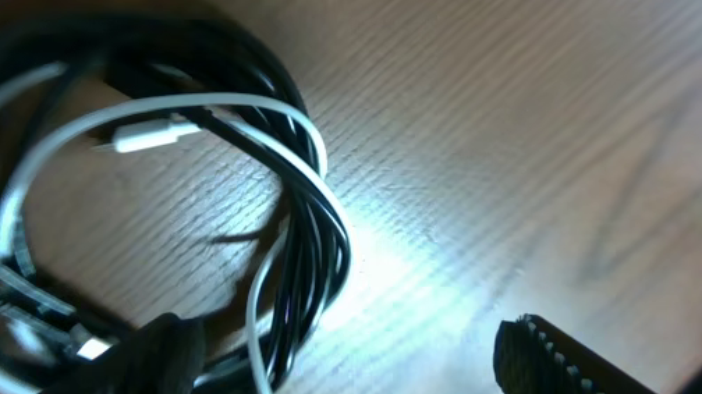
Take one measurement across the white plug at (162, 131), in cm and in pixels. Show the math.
Physical size: about 2.4 cm
Endpoints: (111, 142), (194, 125)
Apparent size = sqrt((194 - 111)^2 + (142 - 125)^2) = 85 px
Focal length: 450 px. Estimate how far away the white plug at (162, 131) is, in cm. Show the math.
Depth = focal length * physical size / apparent size = 450 * 2.4 / 85 = 12.7 cm
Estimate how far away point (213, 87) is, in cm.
13.3
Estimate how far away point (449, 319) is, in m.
0.21
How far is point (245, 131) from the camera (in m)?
0.13
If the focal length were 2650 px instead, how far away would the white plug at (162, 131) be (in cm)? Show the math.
Depth = focal length * physical size / apparent size = 2650 * 2.4 / 85 = 74.8 cm
